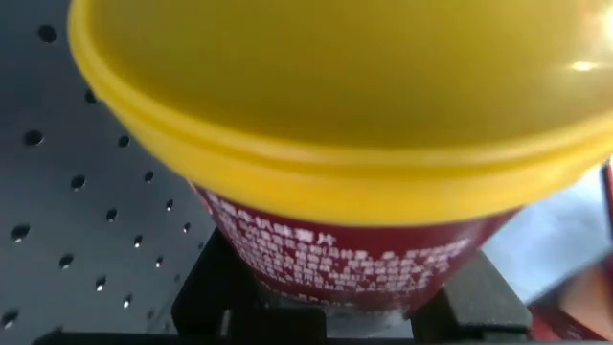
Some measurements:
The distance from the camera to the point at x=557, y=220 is 0.285 m.
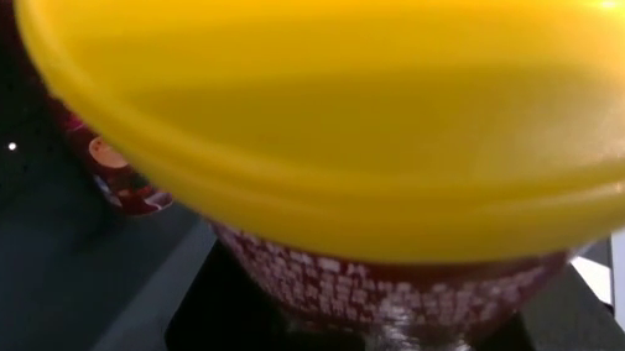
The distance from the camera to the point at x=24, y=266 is 0.323 m.
